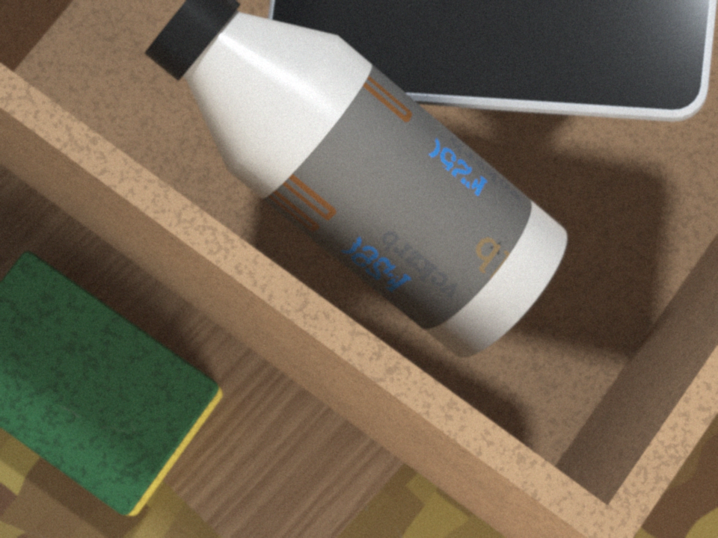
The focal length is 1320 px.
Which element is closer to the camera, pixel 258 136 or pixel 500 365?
pixel 258 136

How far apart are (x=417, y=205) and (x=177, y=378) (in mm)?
164

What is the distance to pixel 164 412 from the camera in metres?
0.510

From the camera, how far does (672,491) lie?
0.535 m

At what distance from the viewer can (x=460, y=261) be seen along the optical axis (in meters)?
0.393

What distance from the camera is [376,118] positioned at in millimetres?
386

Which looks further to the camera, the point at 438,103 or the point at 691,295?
the point at 691,295

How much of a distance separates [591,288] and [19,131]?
25.0 centimetres

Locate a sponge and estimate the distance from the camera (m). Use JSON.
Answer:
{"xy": [93, 387], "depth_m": 0.511}

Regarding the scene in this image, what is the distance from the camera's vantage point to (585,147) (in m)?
0.559

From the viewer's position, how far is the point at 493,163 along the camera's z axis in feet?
1.826

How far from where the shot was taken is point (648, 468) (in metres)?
0.367

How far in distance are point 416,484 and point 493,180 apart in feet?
0.570

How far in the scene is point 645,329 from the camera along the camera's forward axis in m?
0.544

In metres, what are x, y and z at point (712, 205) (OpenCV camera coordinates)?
(0.148, -0.027, 0.555)

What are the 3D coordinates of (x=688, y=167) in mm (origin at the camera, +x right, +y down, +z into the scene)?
(139, -43, 558)

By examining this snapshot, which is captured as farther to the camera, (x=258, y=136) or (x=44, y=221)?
(x=44, y=221)

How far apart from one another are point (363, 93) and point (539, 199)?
0.184m
